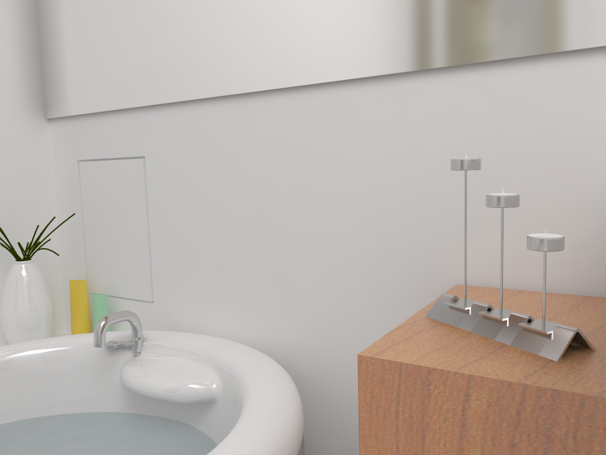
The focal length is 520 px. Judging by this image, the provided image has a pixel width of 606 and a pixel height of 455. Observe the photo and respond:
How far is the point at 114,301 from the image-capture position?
4.18 ft

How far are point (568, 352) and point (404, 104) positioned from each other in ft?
1.53

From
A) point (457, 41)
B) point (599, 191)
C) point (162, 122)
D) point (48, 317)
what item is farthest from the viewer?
point (48, 317)

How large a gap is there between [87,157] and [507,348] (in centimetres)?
108

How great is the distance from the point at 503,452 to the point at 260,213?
0.65m

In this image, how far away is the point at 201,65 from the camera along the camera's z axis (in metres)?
1.04

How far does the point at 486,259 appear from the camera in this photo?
2.62 ft

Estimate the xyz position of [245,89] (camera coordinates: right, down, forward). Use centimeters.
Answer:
(-11, -26, 99)

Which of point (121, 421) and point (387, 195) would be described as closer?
point (387, 195)

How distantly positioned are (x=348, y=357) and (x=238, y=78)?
0.56m

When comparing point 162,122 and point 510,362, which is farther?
point 162,122

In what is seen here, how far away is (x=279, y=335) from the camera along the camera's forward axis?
102cm

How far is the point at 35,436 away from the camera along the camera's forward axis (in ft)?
3.10

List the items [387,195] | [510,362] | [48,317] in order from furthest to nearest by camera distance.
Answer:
[48,317]
[387,195]
[510,362]

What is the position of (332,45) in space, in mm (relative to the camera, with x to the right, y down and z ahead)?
(51, -308, 887)

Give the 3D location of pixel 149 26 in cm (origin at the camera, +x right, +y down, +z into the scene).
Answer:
(-32, -42, 111)

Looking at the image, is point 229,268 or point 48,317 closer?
point 229,268

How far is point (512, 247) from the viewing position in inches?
30.6

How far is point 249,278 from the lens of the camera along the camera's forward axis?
1047 millimetres

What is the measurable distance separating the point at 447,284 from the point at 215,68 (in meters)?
0.60

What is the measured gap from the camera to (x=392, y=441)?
513 mm

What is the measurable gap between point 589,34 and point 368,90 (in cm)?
32

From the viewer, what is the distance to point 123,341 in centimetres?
106
